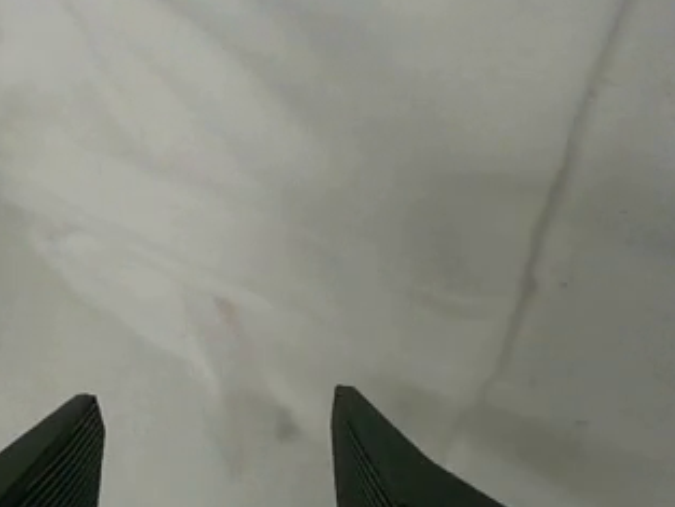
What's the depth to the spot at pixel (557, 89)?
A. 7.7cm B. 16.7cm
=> B
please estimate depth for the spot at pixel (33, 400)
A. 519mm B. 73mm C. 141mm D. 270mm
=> D
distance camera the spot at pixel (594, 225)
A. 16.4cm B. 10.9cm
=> A
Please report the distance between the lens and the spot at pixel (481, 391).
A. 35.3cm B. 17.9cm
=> B
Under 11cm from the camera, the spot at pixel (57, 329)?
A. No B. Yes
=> A
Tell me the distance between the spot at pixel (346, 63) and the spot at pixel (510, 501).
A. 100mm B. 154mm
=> A
